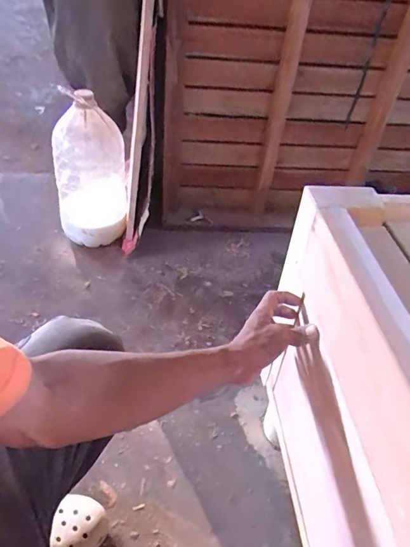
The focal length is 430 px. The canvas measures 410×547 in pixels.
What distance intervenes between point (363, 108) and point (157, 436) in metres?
1.056

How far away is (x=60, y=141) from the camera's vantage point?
1090 mm

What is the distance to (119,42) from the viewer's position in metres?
1.350

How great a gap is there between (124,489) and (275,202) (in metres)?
0.993

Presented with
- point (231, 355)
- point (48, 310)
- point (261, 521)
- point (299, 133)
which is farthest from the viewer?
point (299, 133)

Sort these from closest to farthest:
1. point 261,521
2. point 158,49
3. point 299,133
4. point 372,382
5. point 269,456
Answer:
point 372,382 < point 261,521 < point 269,456 < point 158,49 < point 299,133

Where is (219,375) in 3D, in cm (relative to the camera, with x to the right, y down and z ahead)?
(1.7, 11.8, 50.0)

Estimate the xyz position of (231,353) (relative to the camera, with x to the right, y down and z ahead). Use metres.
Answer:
(0.032, 0.097, 0.524)

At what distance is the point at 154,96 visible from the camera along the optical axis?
3.375ft

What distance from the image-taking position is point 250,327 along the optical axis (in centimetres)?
55.3

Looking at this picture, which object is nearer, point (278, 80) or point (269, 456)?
point (269, 456)

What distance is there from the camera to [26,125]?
1834 millimetres

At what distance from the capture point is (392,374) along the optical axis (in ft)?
1.296

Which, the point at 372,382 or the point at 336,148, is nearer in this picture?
the point at 372,382

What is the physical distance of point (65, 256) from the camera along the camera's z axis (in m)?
1.224

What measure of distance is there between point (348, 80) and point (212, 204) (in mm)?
526

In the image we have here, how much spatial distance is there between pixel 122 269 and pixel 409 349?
0.926 metres

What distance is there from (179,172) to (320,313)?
89.8cm

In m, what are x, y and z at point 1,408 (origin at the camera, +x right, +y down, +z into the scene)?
(-0.170, 0.113, 0.361)

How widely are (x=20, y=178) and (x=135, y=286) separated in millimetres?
665

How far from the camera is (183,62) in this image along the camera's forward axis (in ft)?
3.813

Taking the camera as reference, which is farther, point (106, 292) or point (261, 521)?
point (106, 292)

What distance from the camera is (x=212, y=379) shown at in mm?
494
